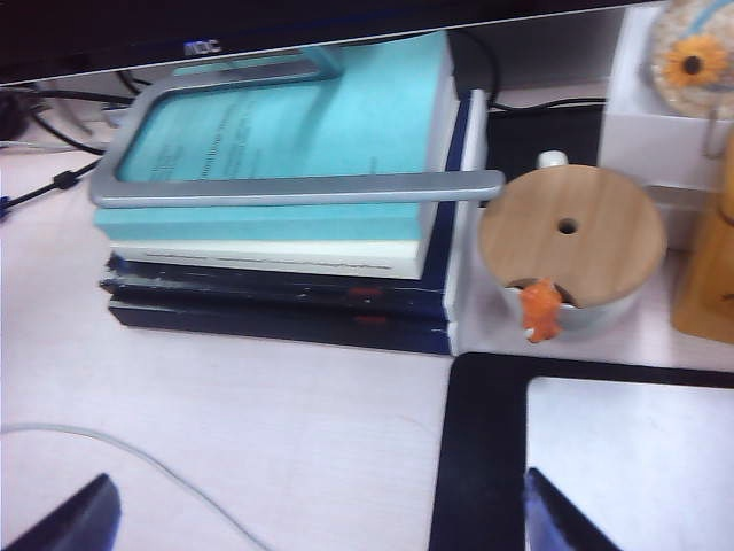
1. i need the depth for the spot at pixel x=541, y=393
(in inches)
12.5 in
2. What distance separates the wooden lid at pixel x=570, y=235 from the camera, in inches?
12.1 in
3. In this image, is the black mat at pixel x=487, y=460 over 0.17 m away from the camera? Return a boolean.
true
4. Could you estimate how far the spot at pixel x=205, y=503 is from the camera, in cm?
35.5 cm
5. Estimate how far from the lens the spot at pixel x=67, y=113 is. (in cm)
66.2 cm
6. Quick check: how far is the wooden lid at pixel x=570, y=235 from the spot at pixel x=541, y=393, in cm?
9.6 cm
